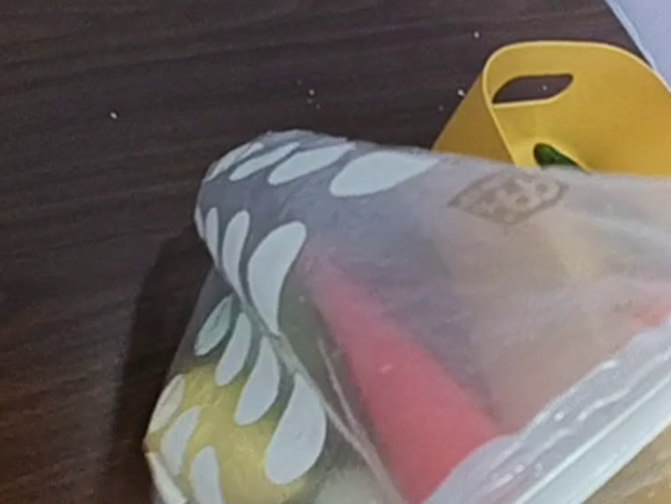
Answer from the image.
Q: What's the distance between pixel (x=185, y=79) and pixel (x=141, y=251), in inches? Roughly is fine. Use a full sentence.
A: A straight line from pixel (x=185, y=79) to pixel (x=141, y=251) would be 5 in long.
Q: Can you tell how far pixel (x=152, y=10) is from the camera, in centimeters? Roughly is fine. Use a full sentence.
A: Seen from the camera, pixel (x=152, y=10) lies at a depth of 41 cm.
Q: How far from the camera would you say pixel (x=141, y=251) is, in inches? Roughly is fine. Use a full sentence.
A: Pixel (x=141, y=251) appears at a camera distance of 13 in.
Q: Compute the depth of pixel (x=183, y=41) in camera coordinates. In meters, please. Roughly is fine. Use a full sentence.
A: Looking through the camera, pixel (x=183, y=41) is about 0.41 m away.
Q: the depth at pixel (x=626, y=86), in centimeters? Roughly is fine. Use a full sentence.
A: Measured from the camera, pixel (x=626, y=86) is 43 cm away.
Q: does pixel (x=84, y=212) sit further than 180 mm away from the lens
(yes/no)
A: Yes
